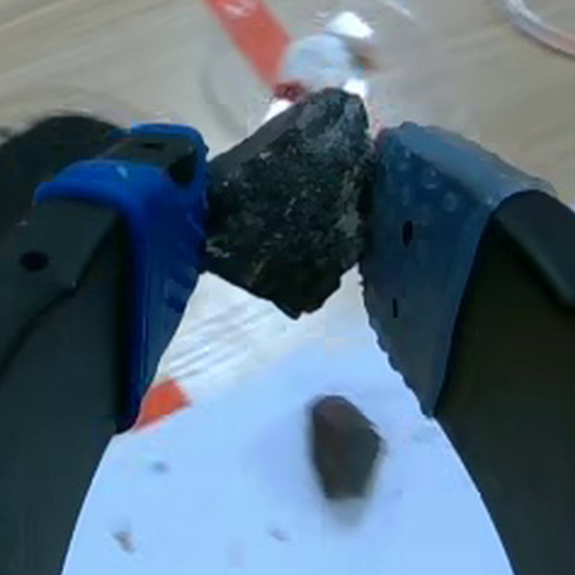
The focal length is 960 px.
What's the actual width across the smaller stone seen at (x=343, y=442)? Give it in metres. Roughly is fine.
roughly 0.02 m
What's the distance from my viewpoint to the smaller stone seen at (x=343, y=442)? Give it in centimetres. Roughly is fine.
Around 26 cm.
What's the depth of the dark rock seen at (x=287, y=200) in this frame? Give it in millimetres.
The camera is 148 mm from the dark rock seen at (x=287, y=200).
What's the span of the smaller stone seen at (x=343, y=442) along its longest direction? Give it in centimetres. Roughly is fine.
Probably 3 cm.
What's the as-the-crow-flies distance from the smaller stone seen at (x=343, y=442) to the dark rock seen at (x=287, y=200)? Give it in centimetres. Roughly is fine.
approx 13 cm
